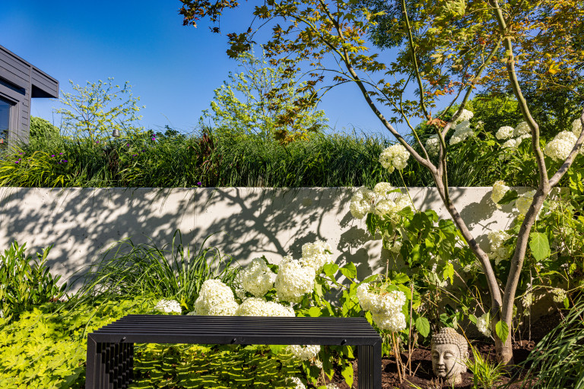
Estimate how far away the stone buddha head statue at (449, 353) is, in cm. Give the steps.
Edges: (449, 327), (449, 385)
True size ~ 38.0 cm
Size in the image = 385 - 327 = 58 px
Focal length ~ 380 px
Depth = focal length * true size / size in the image = 380 * 38.0 / 58 = 249.0 cm
